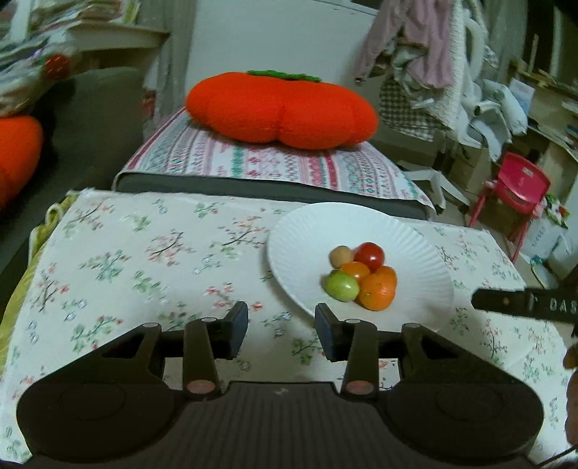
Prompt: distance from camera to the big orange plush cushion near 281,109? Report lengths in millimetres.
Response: Approximately 364mm.

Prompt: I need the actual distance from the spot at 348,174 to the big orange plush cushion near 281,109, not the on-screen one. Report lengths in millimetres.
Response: Approximately 151mm.

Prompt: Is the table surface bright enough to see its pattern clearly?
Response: Yes, the table is well lit and its pattern is clearly visible.

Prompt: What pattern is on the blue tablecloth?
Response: The tablecloth is white, not blue; its pattern is floral.

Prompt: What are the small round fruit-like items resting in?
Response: They are resting in a large white bowl on the table.

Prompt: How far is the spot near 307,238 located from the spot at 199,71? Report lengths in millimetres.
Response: Approximately 1767mm.

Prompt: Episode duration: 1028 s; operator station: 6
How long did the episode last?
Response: 1028 s

